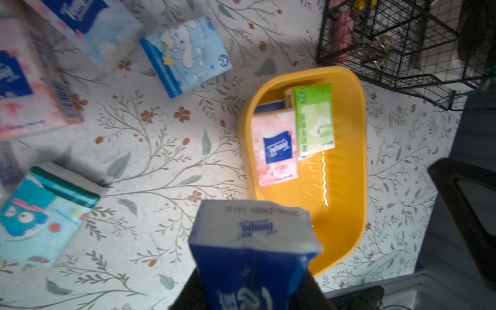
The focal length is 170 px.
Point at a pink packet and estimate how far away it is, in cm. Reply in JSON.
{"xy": [272, 126], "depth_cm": 17.7}
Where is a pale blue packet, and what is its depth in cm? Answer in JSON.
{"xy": [186, 53], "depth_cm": 16.7}
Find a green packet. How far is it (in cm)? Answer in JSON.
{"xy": [310, 99], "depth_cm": 18.9}
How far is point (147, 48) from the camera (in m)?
0.158
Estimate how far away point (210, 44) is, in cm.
17.3
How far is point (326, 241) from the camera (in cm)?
27.4
